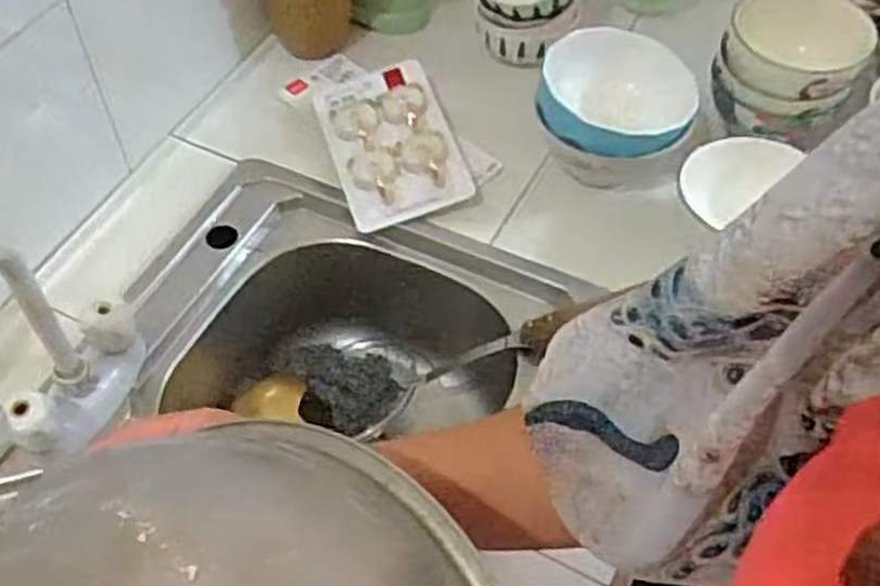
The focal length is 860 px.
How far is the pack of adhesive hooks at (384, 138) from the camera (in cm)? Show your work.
Opposite edges: (347, 62), (406, 225)
Physical span ~ 17.7 cm
Span in the image = sqrt((406 - 347)**2 + (225 - 62)**2) = 173 px
Distance from the camera = focal length * physical span / span in the image = 860 * 17.7 / 173 = 88.0 cm
